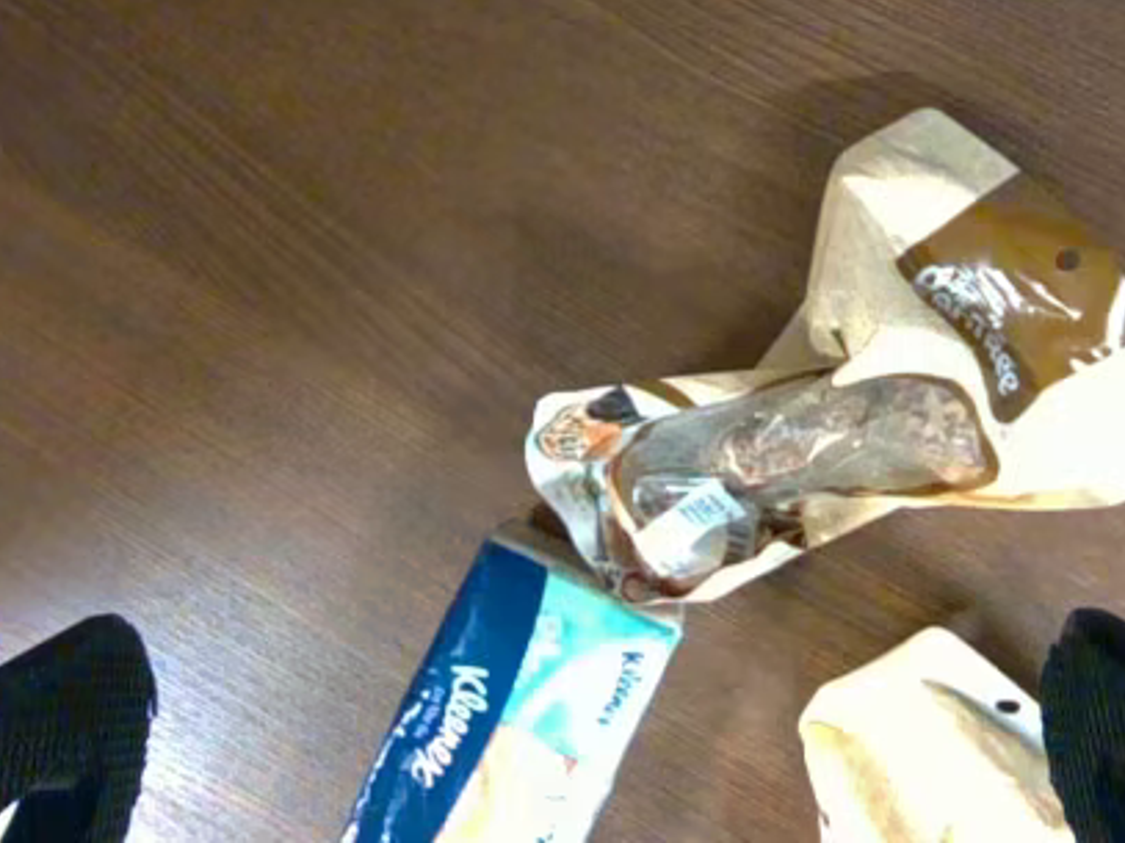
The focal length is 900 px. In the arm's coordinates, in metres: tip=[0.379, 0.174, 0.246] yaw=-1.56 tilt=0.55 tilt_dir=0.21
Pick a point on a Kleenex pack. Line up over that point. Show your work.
Kleenex pack: at (526, 720)
Going straight down, the gripper lands at: (695, 500)
Offset right in the image ≈ -0.055 m
Offset up in the image ≈ -0.071 m
Image right, in the arm's axes = (cos(yaw), sin(yaw)) = (cos(-1.56), sin(-1.56)) = (0.011, -1.000)
Image up, in the arm's axes = (-sin(yaw), cos(yaw)) = (1.000, 0.011)
Move = offset right × image right + offset up × image up = -0.055 × (0.011, -1.000) + (-0.071) × (1.000, 0.011) = (-0.072, 0.054) m
New position = tip + move = (0.379, 0.174) + (-0.072, 0.054) = (0.307, 0.228) m
Distance to move = √((-0.072)² + 0.054²) = 0.090 m
Lined up to begin with (within 0.02 m)? 0.090 ≥ 0.02, so no
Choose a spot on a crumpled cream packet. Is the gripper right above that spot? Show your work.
Crumpled cream packet: at (927, 747)
Going straight down, the gripper lands at: (695, 500)
Offset right in the image ≈ 0.077 m
Offset up in the image ≈ -0.082 m
Image right, in the arm's axes = (cos(yaw), sin(yaw)) = (cos(-1.56), sin(-1.56)) = (0.011, -1.000)
Image up, in the arm's axes = (-sin(yaw), cos(yaw)) = (1.000, 0.011)
Move = offset right × image right + offset up × image up = 0.077 × (0.011, -1.000) + (-0.082) × (1.000, 0.011) = (-0.081, -0.078) m
New position = tip + move = (0.379, 0.174) + (-0.081, -0.078) = (0.298, 0.096) m
Distance to move = √((-0.081)² + (-0.078)²) = 0.112 m
Lined up (within 0.02 m)? 0.112 ≥ 0.02, so no
